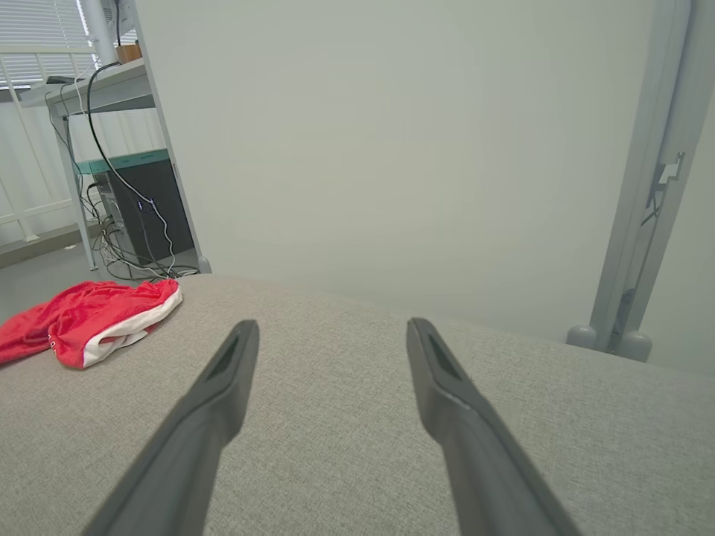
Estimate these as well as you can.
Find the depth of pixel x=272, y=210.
The camera is 822 millimetres from pixel x=272, y=210.

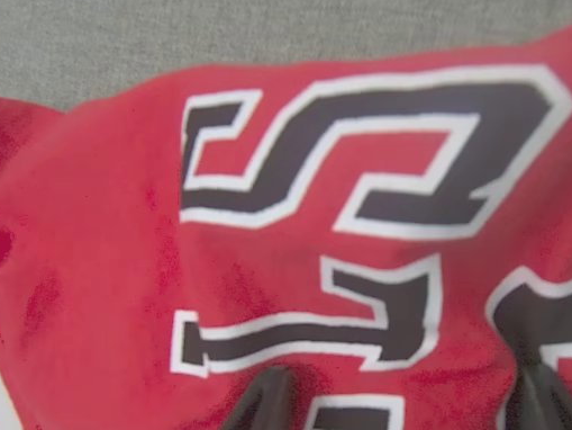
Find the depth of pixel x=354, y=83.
The camera is 88 millimetres from pixel x=354, y=83.

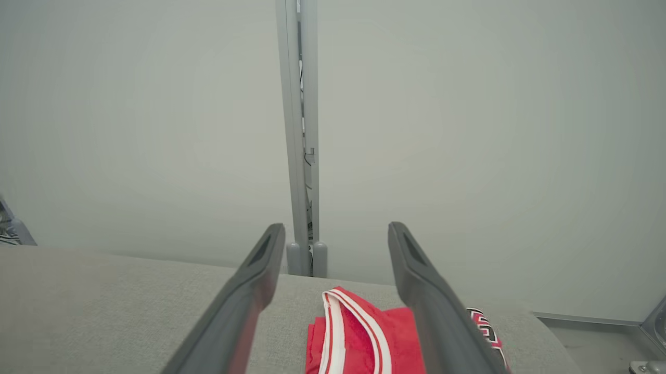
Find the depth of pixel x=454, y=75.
The camera is 466 millimetres from pixel x=454, y=75.

